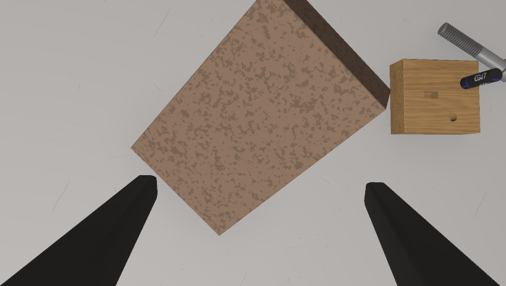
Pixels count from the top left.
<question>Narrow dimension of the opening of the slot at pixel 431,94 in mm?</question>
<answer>~6 mm.</answer>
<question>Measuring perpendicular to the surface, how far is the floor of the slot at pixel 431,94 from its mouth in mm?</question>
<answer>~10 mm.</answer>
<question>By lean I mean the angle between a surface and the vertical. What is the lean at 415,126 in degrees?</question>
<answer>~90°.</answer>
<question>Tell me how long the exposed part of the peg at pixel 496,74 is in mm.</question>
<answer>~36 mm.</answer>
